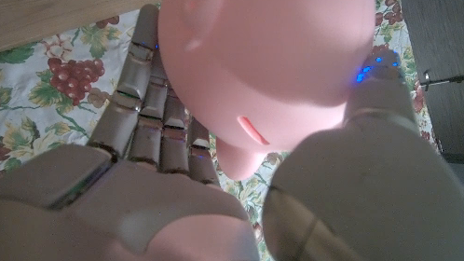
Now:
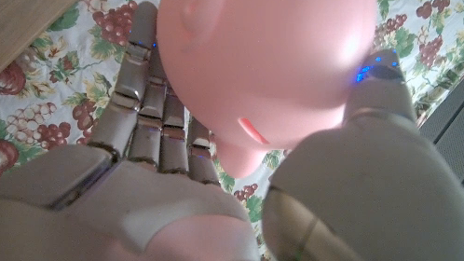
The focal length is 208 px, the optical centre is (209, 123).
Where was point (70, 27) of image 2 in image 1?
[15, 63]
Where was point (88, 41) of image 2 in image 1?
[31, 82]
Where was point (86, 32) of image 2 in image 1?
[33, 73]
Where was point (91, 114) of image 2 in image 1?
out of view
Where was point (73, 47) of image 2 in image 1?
[9, 83]
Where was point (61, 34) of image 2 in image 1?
[0, 67]
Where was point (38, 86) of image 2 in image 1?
out of view
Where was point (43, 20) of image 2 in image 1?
out of view
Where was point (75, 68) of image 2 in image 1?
[1, 106]
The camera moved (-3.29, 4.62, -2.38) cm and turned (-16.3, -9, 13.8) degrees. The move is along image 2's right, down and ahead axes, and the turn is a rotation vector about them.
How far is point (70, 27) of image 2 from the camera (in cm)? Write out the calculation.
Same point in image 1: (15, 63)
Lens distortion: small, but non-square pixels can throw off triangulation
Estimated depth ≈ 39.2 cm
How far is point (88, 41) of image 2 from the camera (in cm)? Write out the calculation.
Same point in image 1: (31, 82)
Lens distortion: small, but non-square pixels can throw off triangulation
Estimated depth ≈ 40.4 cm
